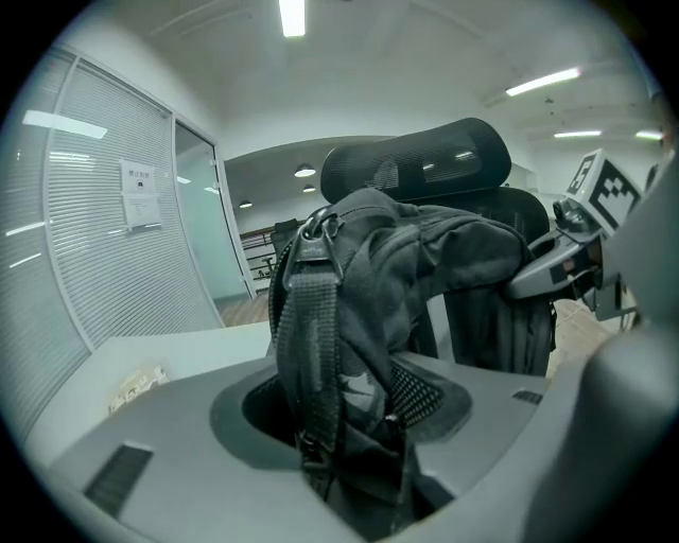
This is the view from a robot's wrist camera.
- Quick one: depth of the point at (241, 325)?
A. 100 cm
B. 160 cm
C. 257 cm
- B. 160 cm
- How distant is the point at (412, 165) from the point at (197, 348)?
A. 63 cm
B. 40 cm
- A. 63 cm
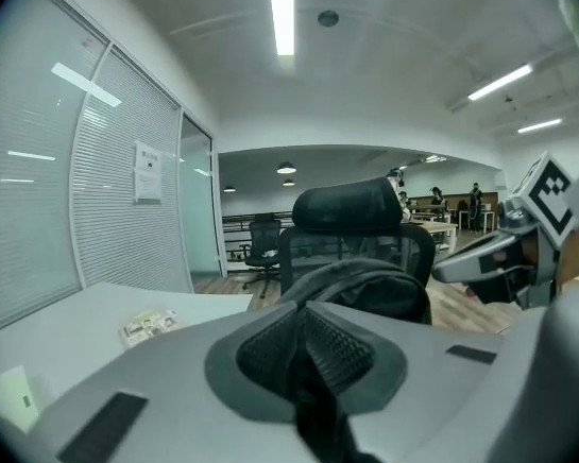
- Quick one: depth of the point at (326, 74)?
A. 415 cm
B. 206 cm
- B. 206 cm
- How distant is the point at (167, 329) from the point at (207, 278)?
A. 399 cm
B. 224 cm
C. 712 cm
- B. 224 cm
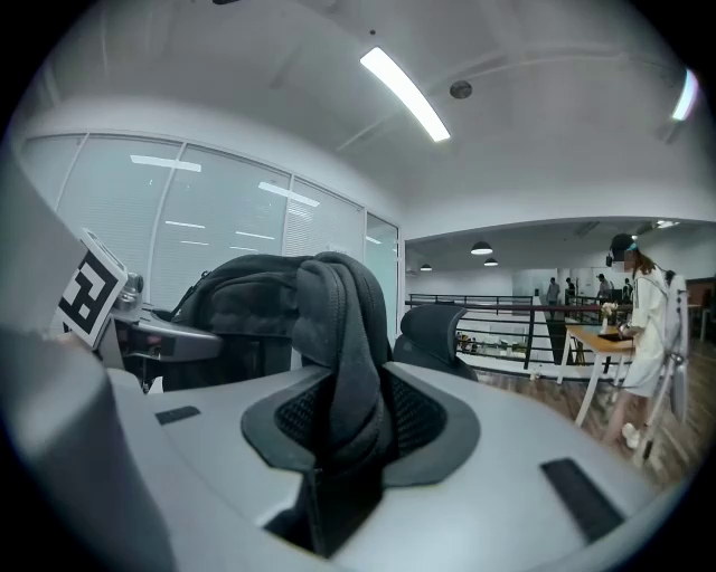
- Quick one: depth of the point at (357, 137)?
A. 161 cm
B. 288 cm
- A. 161 cm
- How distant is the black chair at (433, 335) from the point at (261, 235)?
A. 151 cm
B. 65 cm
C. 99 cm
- A. 151 cm
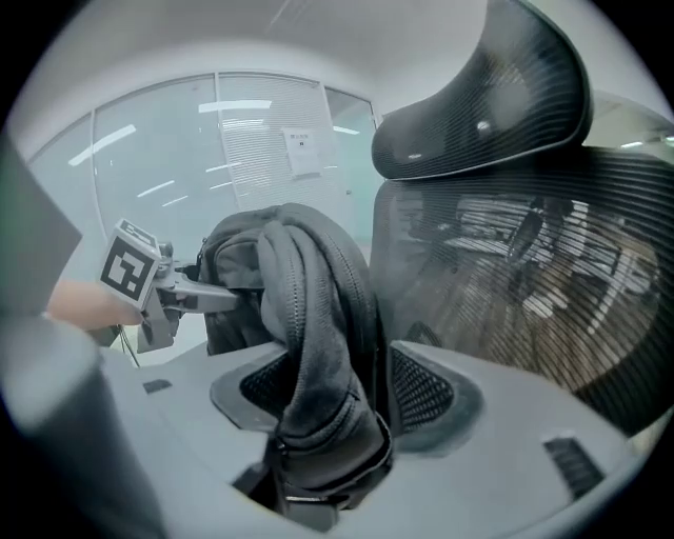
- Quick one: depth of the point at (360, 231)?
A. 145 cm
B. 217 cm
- B. 217 cm
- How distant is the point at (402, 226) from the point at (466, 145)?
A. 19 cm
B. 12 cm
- A. 19 cm
